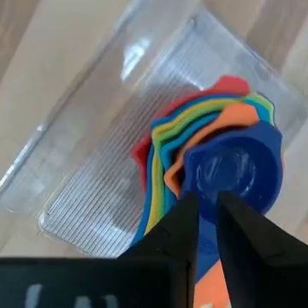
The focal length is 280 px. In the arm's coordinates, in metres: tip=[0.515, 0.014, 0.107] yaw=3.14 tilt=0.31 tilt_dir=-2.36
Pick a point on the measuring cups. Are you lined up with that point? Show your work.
Measuring cups: at (220, 154)
Going straight down, the gripper lands at: (188, 184)
Error right in the image ≈ 0.019 m
Error up in the image ≈ 0.014 m
Image right, in the arm's axes = (cos(yaw), sin(yaw)) = (cos(3.14), sin(3.14)) = (-1.000, 0.002)
Image up, in the arm's axes = (-sin(yaw), cos(yaw)) = (-0.002, -1.000)
Move = error right × image right + error up × image up = 0.019 × (-1.000, 0.002) + 0.014 × (-0.002, -1.000) = (-0.019, -0.014) m
Target = tip + move = (0.515, 0.014) + (-0.019, -0.014) = (0.496, 0.000) m
Distance to move = √((-0.019)² + (-0.014)²) = 0.024 m
Lined up (within 0.02 m)? 0.024 ≥ 0.02, so no
